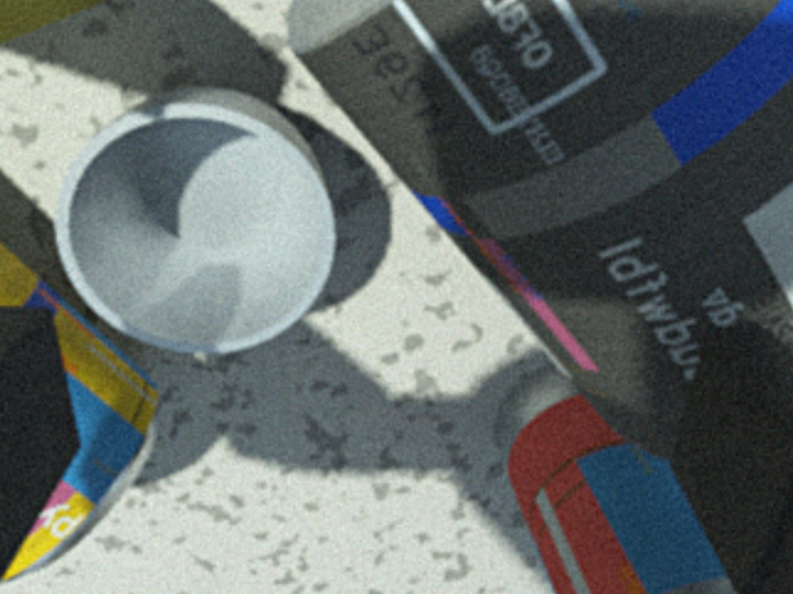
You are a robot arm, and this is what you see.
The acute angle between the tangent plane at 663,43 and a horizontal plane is 0 deg.
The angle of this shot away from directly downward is 30 deg.
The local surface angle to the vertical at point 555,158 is 65 deg.
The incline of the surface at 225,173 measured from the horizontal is 0 deg.
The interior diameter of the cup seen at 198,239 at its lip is 4.4 cm.
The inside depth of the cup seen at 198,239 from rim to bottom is 3.3 cm.
